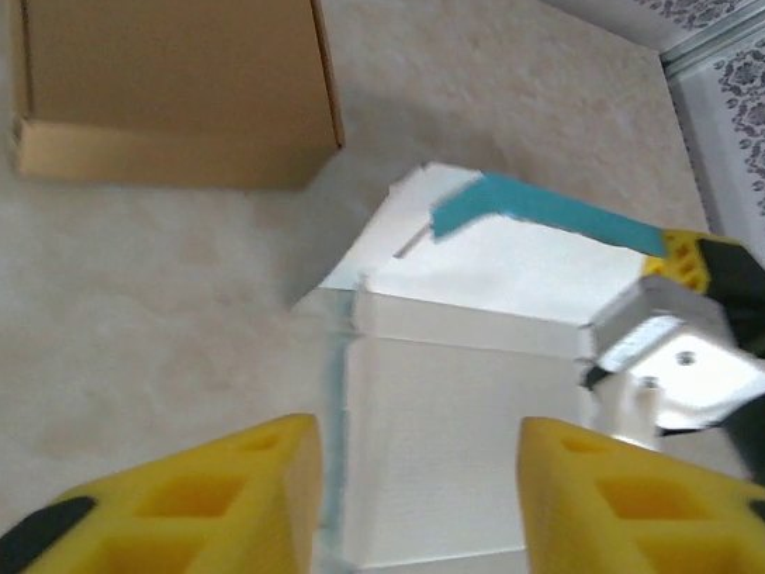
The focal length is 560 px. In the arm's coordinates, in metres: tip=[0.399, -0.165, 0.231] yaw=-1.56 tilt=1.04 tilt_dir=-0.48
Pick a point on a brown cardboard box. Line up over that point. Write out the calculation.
Brown cardboard box: pixel (173, 66)
Spot straight below the gripper: (121, 461)
Offset right in the image ≈ -0.024 m, ignoring height (the point only appears right of the landing spot because of the viewpoint)
Offset up in the image ≈ 0.173 m
Image right, in the arm's axes = (cos(yaw), sin(yaw)) = (cos(-1.56), sin(-1.56)) = (0.011, -1.000)
Image up, in the arm's axes = (-sin(yaw), cos(yaw)) = (1.000, 0.011)
Move = offset right * image right + offset up * image up = -0.024 * (0.011, -1.000) + 0.173 * (1.000, 0.011) = (0.173, 0.026) m
New position = tip + move = (0.399, -0.165) + (0.173, 0.026) = (0.572, -0.139) m
Distance to move = sqrt(0.173^2 + 0.026^2) = 0.175 m
Already lined up (within 0.02 m)? 0.175 >= 0.02, so no
